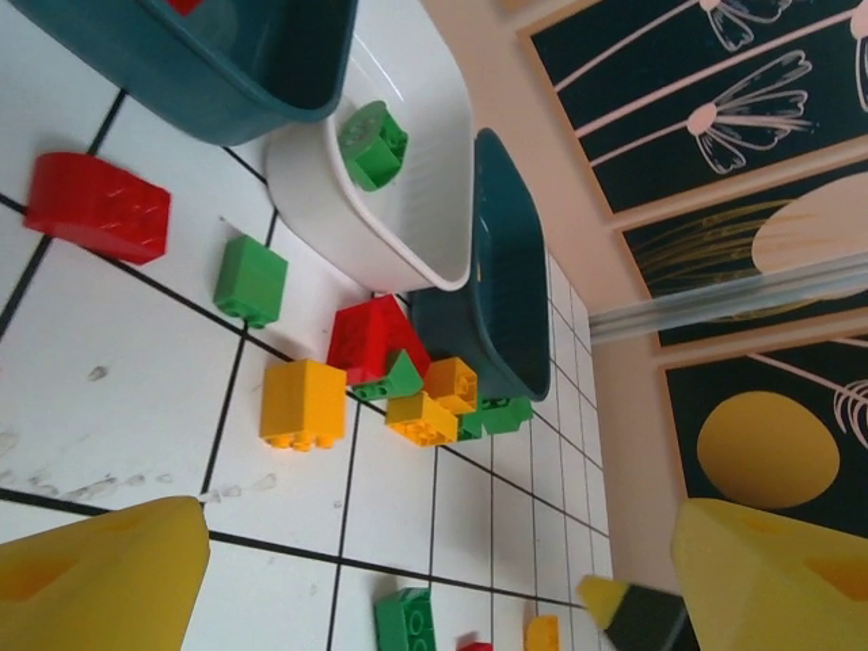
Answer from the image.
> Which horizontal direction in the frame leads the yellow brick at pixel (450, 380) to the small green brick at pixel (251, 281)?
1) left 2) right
1)
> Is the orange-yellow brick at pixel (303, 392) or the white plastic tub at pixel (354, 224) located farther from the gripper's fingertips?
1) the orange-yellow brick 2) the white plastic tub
2)
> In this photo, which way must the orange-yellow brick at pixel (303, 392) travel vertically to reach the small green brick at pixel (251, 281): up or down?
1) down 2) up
2)
